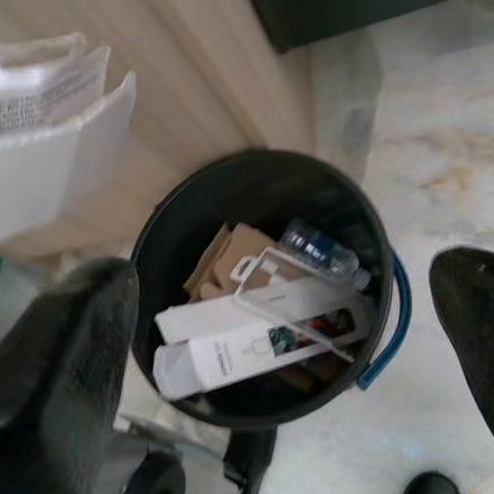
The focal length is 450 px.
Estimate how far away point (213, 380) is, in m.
0.512
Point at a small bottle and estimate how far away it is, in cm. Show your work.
Location: (316, 249)
Endpoints: (285, 230), (369, 282)
Span in pixels = √((369 − 285)² + (282 − 230)²) = 99 px
True span ≈ 12.6 cm
Distance = focal length × true span ÷ span in pixels = 450 × 12.6 ÷ 99 = 57.3 cm
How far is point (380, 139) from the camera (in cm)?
77.5
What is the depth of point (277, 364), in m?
0.531
